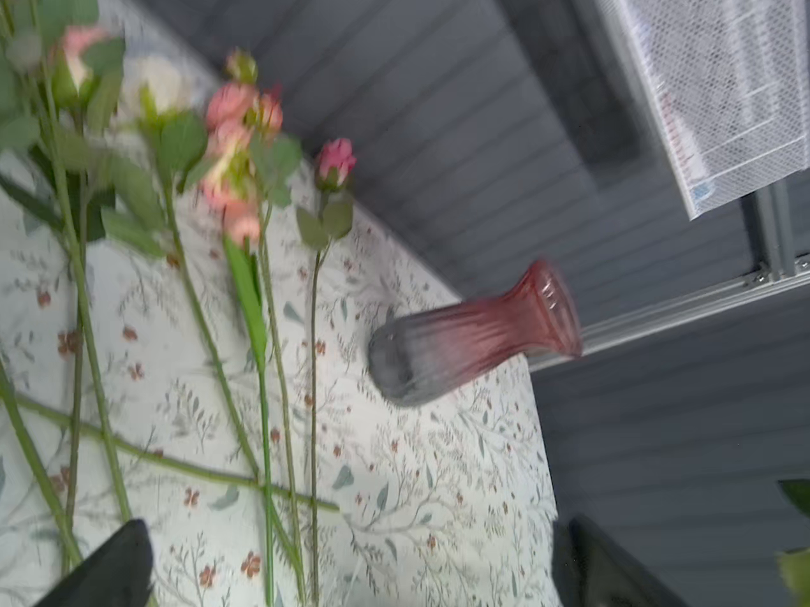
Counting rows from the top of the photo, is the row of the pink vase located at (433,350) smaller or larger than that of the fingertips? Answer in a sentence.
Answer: The row number is smaller for the pink vase located at (433,350).
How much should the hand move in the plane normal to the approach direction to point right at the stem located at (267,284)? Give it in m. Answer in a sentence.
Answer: In the end effector's frame, pointing the fingers straight at the stem located at (267,284) calls for a shift of 0.077 meters left and 0.081 meters down.
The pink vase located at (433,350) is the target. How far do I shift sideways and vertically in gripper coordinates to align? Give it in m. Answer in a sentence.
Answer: The sideways and vertical offset from the gripper's axis to the pink vase located at (433,350) is 0.089 meters right and 0.168 meters down.
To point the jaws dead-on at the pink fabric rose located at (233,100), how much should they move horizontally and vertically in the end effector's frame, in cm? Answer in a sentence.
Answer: The alignment correction needed for the pink fabric rose located at (233,100) in the tool frame is 11.1 centimeters left and 6.1 centimeters up.
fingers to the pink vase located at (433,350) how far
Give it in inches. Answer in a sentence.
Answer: Measured at the fingertips, my distance to the pink vase located at (433,350) is 14.9 inches.
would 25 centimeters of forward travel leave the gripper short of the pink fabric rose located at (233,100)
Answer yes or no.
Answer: Yes
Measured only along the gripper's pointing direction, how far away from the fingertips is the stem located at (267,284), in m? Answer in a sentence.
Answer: The approach-axis offset between the TCP and the stem located at (267,284) is 0.300 meters.
